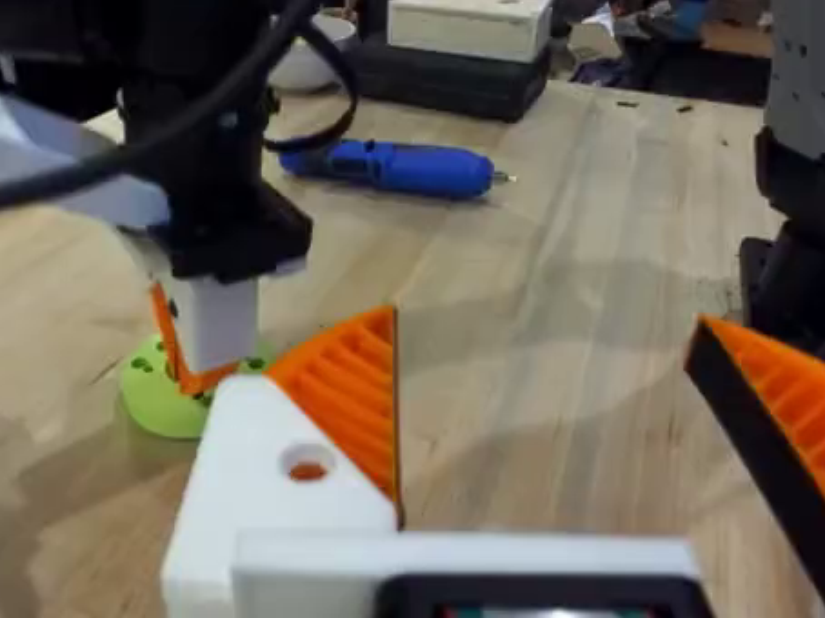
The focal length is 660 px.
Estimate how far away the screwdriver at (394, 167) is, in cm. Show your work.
Physical span ≈ 23.0 cm
Opposite edges: (280, 157), (513, 179)
Span in pixels = √((513 − 280)² + (179 − 157)²) = 234 px
Distance = focal length × physical span / span in pixels = 660 × 23.0 / 234 = 64.9 cm
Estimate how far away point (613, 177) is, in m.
0.672
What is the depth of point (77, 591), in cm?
29.8
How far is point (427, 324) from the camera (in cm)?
46.6
